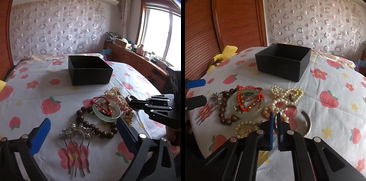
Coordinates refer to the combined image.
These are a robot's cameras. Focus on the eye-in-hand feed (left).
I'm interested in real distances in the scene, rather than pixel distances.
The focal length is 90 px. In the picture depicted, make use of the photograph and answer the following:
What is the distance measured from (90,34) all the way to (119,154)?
229.2cm

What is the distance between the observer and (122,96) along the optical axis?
258 millimetres

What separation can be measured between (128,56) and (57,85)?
1674 mm

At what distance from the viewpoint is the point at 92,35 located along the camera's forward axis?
1855 millimetres

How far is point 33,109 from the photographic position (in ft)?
0.540

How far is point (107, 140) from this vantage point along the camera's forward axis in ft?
0.473

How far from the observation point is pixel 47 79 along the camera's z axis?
26.5cm

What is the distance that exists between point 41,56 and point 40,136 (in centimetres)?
137.5

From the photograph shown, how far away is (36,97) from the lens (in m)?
0.196

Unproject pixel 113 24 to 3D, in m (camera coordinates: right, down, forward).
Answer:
(0.670, -1.827, 1.814)

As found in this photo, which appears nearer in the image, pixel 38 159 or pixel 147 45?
pixel 38 159

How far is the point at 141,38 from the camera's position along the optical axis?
1.526 meters

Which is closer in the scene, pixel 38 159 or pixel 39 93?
pixel 38 159

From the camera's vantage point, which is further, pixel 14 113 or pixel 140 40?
pixel 140 40

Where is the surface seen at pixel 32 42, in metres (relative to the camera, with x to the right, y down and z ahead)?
(-1.286, -1.146, 1.405)

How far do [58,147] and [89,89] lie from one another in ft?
0.585

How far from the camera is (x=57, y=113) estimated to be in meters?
0.173
